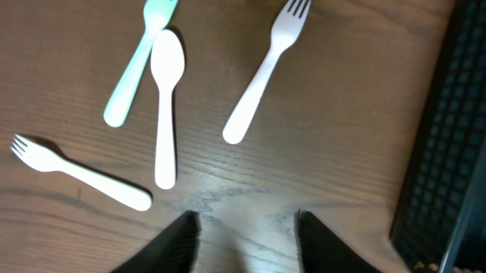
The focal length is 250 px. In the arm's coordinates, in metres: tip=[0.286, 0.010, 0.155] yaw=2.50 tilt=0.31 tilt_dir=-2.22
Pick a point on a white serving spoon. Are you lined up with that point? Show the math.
White serving spoon: pixel (168, 63)
Where the gripper would land: (243, 145)
Offset right in the image ≈ -0.074 m
Offset up in the image ≈ 0.082 m
Image right, in the arm's axes = (cos(yaw), sin(yaw)) = (cos(2.50), sin(2.50)) = (-0.801, 0.598)
Image up, in the arm's axes = (-sin(yaw), cos(yaw)) = (-0.598, -0.801)
Move = offset right × image right + offset up × image up = -0.074 × (-0.801, 0.598) + 0.082 × (-0.598, -0.801) = (0.010, -0.110) m
Goal = tip + move = (0.286, 0.010) + (0.010, -0.110) = (0.296, -0.100) m
Length of the move = √(0.010² + (-0.110)²) = 0.110 m
Lined up (within 0.02 m)? 0.110 ≥ 0.02, so no
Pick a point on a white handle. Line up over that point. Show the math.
White handle: pixel (124, 192)
Where the gripper would land: (243, 145)
Offset right in the image ≈ -0.130 m
Offset up in the image ≈ -0.053 m
Image right, in the arm's axes = (cos(yaw), sin(yaw)) = (cos(2.50), sin(2.50)) = (-0.801, 0.598)
Image up, in the arm's axes = (-sin(yaw), cos(yaw)) = (-0.598, -0.801)
Move = offset right × image right + offset up × image up = -0.130 × (-0.801, 0.598) + (-0.053) × (-0.598, -0.801) = (0.136, -0.035) m
Goal = tip + move = (0.286, 0.010) + (0.136, -0.035) = (0.422, -0.025) m
Length of the move = √(0.136² + (-0.035)²) = 0.140 m
Already lined up (within 0.02 m)? 0.140 ≥ 0.02, so no
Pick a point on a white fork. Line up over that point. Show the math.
White fork: pixel (38, 156)
Where the gripper would land: (243, 145)
Offset right in the image ≈ -0.217 m
Offset up in the image ≈ -0.014 m
Image right, in the arm's axes = (cos(yaw), sin(yaw)) = (cos(2.50), sin(2.50)) = (-0.801, 0.598)
Image up, in the arm's axes = (-sin(yaw), cos(yaw)) = (-0.598, -0.801)
Move = offset right × image right + offset up × image up = -0.217 × (-0.801, 0.598) + (-0.014) × (-0.598, -0.801) = (0.182, -0.119) m
Goal = tip + move = (0.286, 0.010) + (0.182, -0.119) = (0.468, -0.109) m
Length of the move = √(0.182² + (-0.119)²) = 0.217 m
Already lined up (within 0.02 m)? 0.217 ≥ 0.02, so no
